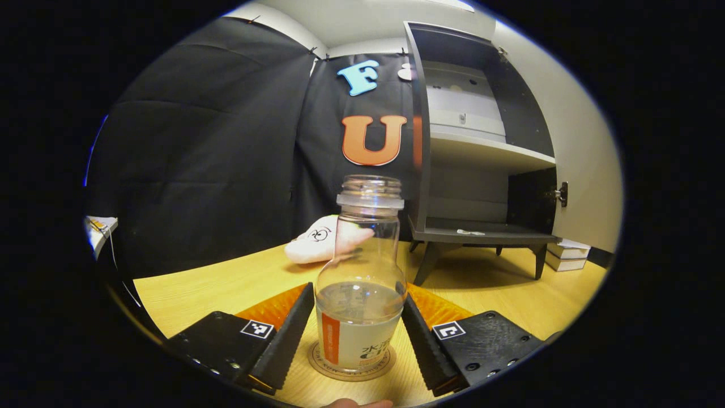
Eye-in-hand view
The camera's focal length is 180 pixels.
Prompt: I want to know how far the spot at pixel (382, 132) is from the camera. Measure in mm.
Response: Approximately 747 mm.

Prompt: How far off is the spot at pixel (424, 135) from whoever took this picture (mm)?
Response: The depth is 289 mm.

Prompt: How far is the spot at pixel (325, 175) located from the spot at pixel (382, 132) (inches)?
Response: About 13.2 in, straight-line.

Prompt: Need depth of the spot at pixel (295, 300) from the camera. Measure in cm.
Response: The depth is 10.4 cm.

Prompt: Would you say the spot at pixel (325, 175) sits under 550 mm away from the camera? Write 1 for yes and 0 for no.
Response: 0

